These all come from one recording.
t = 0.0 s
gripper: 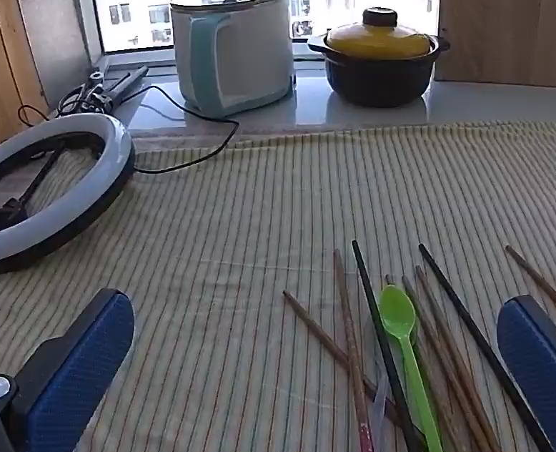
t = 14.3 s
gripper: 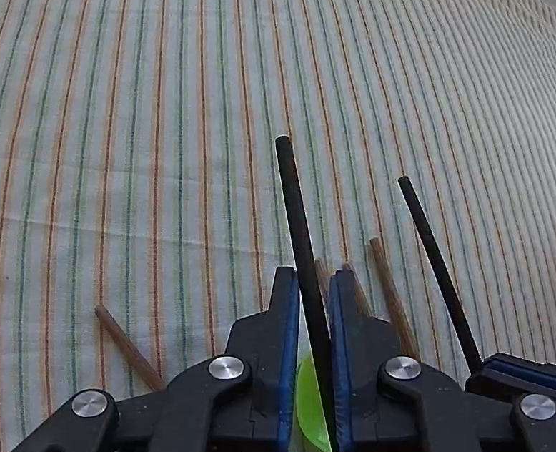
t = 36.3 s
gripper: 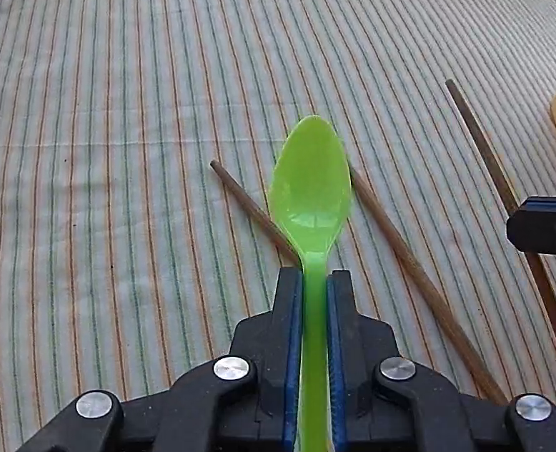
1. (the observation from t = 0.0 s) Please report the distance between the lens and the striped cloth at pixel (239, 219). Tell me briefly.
40 centimeters from the camera.
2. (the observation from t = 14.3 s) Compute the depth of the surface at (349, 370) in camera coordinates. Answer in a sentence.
That's 8 centimeters.
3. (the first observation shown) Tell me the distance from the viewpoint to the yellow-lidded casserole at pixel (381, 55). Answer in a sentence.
The camera is 51 centimeters from the yellow-lidded casserole at pixel (381, 55).
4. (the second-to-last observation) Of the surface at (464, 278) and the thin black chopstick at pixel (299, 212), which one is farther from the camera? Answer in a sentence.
It's the surface at (464, 278).
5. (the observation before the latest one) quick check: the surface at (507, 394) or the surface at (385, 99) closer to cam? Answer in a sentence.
That's the surface at (507, 394).
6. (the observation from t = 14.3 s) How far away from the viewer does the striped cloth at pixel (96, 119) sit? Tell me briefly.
Roughly 15 centimeters from the viewpoint.
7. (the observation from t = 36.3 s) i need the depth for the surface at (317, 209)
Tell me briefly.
13 centimeters.
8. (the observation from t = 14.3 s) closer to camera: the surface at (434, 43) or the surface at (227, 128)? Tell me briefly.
The surface at (227, 128), I think.
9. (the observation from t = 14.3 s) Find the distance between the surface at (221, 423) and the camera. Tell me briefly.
Approximately 7 centimeters.
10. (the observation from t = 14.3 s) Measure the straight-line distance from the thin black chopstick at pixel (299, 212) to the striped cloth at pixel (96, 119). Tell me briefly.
Approximately 9 centimeters.
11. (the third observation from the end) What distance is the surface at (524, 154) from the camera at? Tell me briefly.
45 centimeters from the camera.
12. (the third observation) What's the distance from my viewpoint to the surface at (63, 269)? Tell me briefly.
Somewhere near 18 centimeters.
